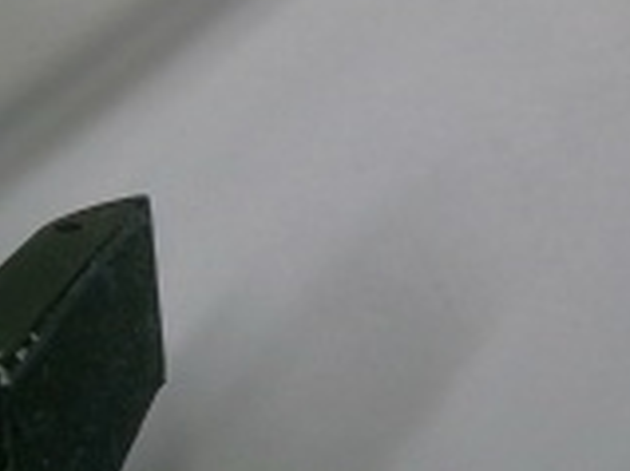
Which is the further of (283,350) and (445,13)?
(445,13)

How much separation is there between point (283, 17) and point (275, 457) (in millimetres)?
82

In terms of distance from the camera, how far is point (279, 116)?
0.154 m

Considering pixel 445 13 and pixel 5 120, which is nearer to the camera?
pixel 5 120

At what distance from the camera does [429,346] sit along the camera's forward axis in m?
0.142

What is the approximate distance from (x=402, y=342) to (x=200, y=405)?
0.034 meters

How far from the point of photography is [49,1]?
153mm

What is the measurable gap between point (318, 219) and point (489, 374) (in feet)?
0.127

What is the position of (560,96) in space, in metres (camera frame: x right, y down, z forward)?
(0.051, -0.029, 0.173)

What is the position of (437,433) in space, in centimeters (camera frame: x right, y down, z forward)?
(2.0, 3.1, 13.5)

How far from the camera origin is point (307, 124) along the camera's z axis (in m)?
0.155

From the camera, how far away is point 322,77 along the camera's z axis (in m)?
0.160

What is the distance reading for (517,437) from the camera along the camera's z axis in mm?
138

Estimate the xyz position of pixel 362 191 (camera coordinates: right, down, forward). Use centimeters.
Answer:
(0.9, -0.8, 15.1)

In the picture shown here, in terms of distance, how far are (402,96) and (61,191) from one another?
0.210ft

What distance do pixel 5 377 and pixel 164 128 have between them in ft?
0.285

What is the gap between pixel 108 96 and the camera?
0.486 feet

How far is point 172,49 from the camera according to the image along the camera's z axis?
0.509 ft

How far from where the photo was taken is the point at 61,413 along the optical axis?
75 millimetres

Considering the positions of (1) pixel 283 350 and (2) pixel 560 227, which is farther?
(2) pixel 560 227

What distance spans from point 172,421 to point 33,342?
0.060m
